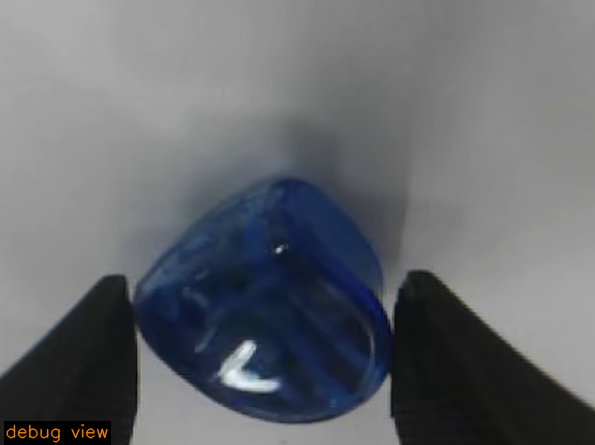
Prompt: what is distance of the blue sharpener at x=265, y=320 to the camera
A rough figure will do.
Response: 116 mm

